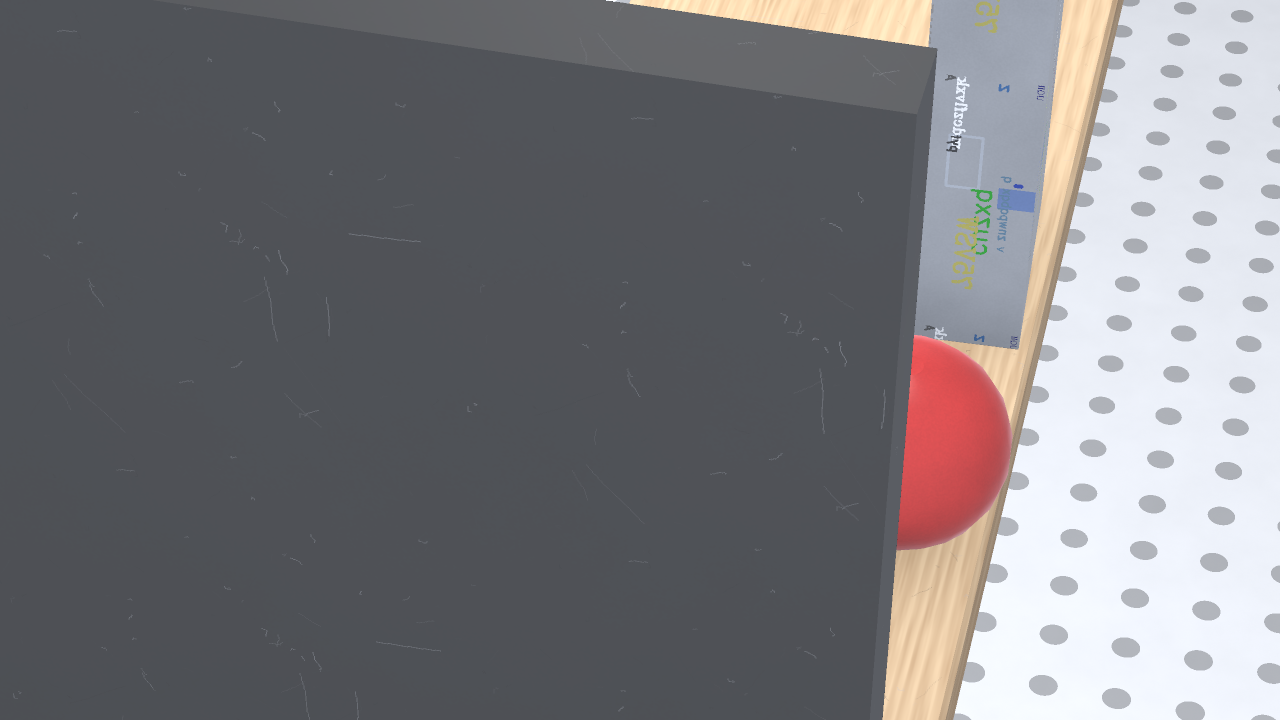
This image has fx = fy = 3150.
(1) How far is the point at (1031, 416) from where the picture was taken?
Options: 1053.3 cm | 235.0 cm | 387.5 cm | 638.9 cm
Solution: 235.0 cm
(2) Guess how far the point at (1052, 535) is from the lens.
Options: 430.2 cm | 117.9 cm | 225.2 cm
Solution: 225.2 cm
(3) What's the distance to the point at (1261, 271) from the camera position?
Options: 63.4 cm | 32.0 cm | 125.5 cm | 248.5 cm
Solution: 248.5 cm
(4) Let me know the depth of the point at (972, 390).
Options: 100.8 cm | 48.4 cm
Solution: 100.8 cm
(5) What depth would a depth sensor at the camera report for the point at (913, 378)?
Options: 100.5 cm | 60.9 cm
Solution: 100.5 cm
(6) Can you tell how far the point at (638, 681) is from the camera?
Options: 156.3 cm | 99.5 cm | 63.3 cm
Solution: 63.3 cm
